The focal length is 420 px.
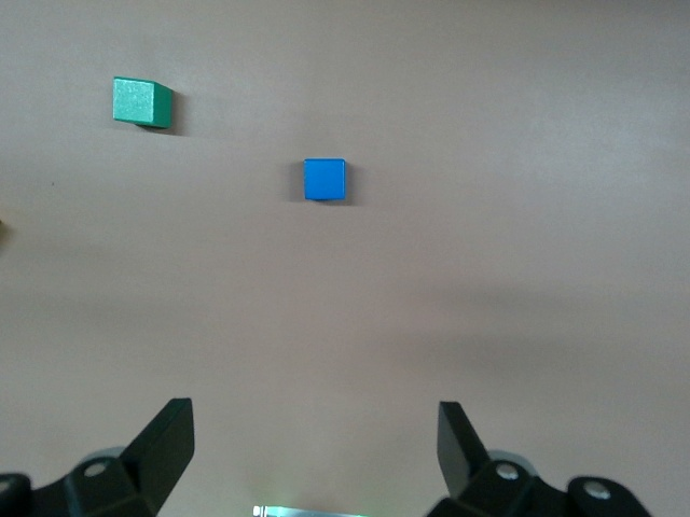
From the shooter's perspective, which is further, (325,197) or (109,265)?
(109,265)

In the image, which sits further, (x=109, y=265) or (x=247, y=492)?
(x=247, y=492)

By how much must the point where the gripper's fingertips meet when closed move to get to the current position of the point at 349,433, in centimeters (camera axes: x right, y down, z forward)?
(1.4, 20.7, 47.7)

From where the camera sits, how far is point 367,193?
0.57 m

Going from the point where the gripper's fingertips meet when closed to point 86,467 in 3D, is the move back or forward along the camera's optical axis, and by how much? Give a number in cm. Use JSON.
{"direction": "back", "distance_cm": 5.7}

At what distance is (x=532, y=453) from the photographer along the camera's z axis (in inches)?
25.59

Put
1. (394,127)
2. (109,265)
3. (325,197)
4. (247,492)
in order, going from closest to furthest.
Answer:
(325,197)
(394,127)
(109,265)
(247,492)

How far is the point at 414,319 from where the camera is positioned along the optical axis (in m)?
0.60

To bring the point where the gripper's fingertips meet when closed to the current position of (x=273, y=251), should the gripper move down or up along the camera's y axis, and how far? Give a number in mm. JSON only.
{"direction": "up", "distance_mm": 72}

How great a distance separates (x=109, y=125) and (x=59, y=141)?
7.1 centimetres

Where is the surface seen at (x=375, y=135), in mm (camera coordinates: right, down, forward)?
(37, -165, 551)

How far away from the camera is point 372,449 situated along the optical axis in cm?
64.7

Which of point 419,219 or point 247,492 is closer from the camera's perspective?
point 419,219

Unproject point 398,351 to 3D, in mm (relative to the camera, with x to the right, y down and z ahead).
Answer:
(74, 135, 614)

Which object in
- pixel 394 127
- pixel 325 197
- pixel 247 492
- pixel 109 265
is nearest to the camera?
pixel 325 197

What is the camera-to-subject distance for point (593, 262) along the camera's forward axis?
58.8cm

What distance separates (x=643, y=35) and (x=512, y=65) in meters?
0.17

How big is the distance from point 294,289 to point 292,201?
0.12 meters

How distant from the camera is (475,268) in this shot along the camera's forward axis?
589mm

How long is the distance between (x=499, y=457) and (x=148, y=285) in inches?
23.15

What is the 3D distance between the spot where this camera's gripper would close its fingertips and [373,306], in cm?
43.8

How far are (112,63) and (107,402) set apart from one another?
19.04 inches

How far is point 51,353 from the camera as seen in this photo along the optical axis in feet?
2.01

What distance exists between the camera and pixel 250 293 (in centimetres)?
59.4

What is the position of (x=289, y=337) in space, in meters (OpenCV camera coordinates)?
(-0.085, 0.113, 0.608)

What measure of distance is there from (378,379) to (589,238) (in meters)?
0.36

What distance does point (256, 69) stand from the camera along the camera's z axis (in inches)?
20.98
